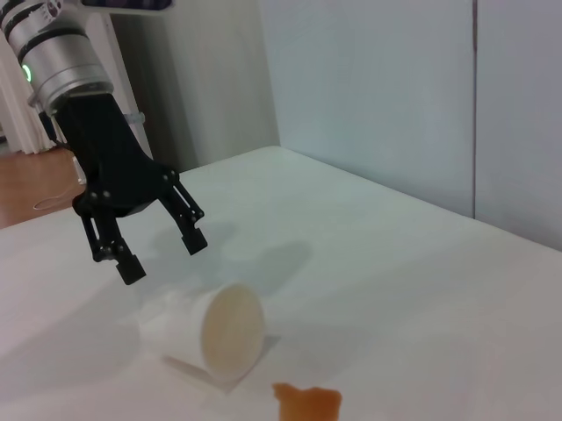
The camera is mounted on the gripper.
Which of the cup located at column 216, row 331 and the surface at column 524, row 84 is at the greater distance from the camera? The surface at column 524, row 84.
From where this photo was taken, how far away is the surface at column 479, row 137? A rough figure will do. 57 cm.
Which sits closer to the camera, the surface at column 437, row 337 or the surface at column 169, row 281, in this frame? The surface at column 437, row 337.
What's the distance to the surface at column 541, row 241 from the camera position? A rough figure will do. 55 cm.
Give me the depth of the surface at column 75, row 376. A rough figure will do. 45 cm.
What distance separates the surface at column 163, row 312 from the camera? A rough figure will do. 41 cm.
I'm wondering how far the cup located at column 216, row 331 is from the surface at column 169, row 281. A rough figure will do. 19 cm.
